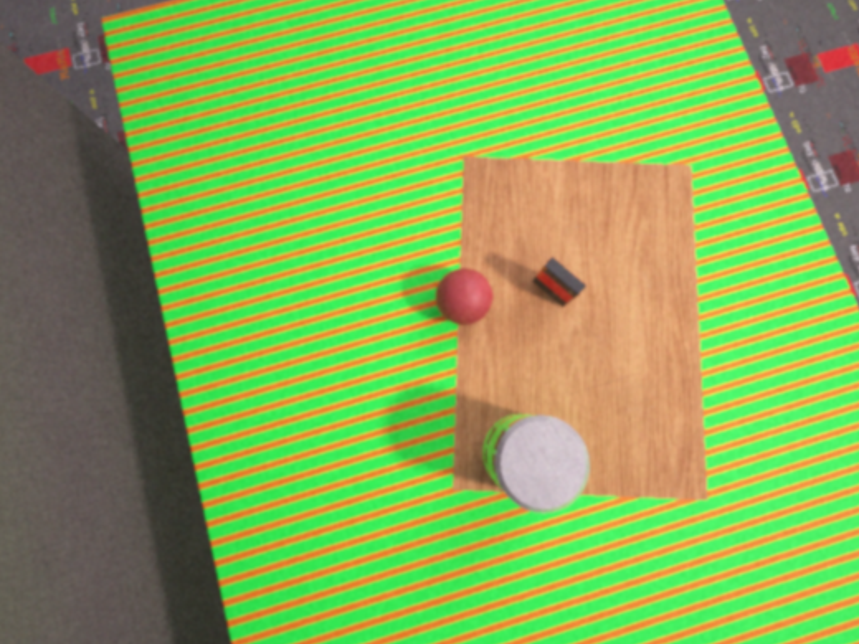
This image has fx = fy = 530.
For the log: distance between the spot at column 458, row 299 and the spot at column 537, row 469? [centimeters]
16.6 centimeters
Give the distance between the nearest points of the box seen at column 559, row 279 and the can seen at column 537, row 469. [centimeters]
11.5 centimeters
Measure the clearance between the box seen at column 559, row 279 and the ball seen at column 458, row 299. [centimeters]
4.7 centimeters
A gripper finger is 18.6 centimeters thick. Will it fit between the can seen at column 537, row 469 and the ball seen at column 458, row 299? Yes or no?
No
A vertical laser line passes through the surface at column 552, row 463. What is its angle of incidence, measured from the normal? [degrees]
0 degrees
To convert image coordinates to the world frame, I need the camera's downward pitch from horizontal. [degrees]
81 degrees
